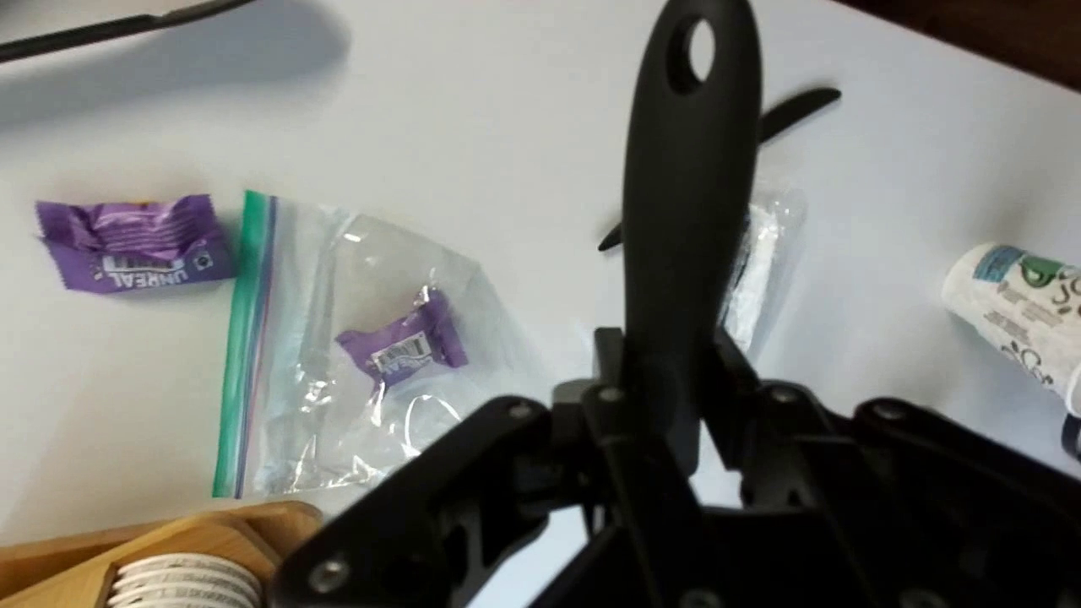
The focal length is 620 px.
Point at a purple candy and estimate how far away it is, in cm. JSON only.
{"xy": [138, 245], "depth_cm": 27.9}
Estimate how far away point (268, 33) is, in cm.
26.4
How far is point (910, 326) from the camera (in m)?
0.477
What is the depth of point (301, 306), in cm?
33.0
